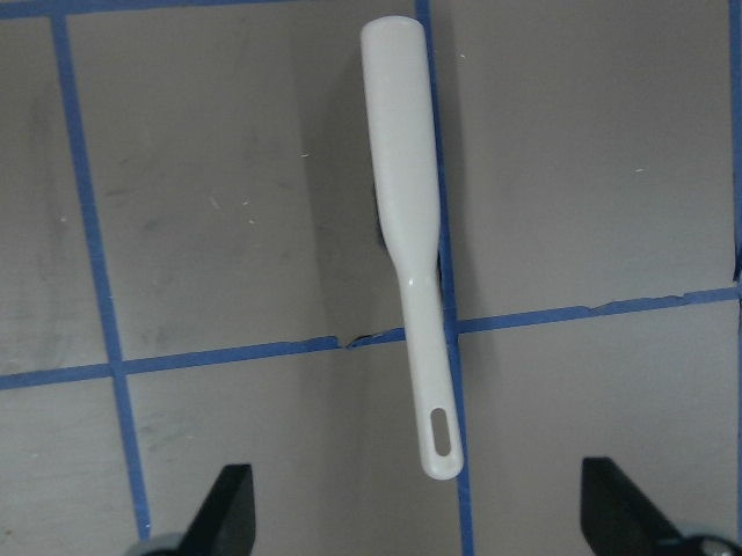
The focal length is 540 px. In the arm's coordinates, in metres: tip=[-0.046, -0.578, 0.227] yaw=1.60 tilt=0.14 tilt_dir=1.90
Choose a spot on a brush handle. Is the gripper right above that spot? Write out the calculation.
Brush handle: pixel (392, 41)
Going straight down, the gripper lands at: (351, 339)
Offset right in the image ≈ 0.022 m
Offset up in the image ≈ 0.187 m
Image right, in the arm's axes = (cos(yaw), sin(yaw)) = (cos(1.60), sin(1.60)) = (-0.029, 1.000)
Image up, in the arm's axes = (-sin(yaw), cos(yaw)) = (-1.000, -0.029)
Move = offset right * image right + offset up * image up = 0.022 * (-0.029, 1.000) + 0.187 * (-1.000, -0.029) = (-0.188, 0.017) m
Target = tip + move = (-0.046, -0.578) + (-0.188, 0.017) = (-0.234, -0.561) m
Distance to move = sqrt((-0.188)^2 + 0.017^2) = 0.189 m
Lined up (within 0.02 m)? 0.189 >= 0.02, so no
